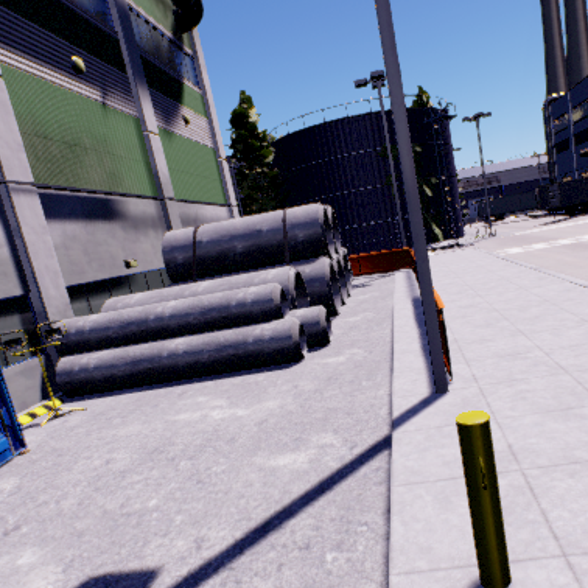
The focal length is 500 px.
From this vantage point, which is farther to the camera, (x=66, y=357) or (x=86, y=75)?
(x=86, y=75)

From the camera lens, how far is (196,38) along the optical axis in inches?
1091

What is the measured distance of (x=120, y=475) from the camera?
6.93 metres

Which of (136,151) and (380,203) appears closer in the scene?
(136,151)

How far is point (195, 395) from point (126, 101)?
526 inches

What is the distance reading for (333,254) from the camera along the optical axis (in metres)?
17.9

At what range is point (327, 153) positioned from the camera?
45.3m

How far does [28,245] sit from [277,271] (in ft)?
19.4

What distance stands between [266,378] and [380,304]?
25.4ft

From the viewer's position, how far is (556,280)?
45.2ft

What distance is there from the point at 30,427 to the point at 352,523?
835 cm

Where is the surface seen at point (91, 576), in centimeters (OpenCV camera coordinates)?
(-183, 260, 467)

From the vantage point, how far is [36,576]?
4.90 m

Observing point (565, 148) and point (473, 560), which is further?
point (565, 148)

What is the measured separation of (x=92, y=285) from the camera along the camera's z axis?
1541cm

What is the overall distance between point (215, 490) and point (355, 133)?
139 ft

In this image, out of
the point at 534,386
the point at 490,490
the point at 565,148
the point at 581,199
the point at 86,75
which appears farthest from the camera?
the point at 565,148

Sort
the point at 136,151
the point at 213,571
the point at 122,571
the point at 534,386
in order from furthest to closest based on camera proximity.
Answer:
the point at 136,151 > the point at 534,386 > the point at 122,571 > the point at 213,571

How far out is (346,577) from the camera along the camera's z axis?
12.3 ft

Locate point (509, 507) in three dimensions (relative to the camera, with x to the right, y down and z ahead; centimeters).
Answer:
(181, 180, 385)

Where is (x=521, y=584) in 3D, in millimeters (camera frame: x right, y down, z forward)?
(1518, 1936, 3012)

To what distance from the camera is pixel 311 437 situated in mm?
6685

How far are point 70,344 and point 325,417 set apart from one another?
7832 mm
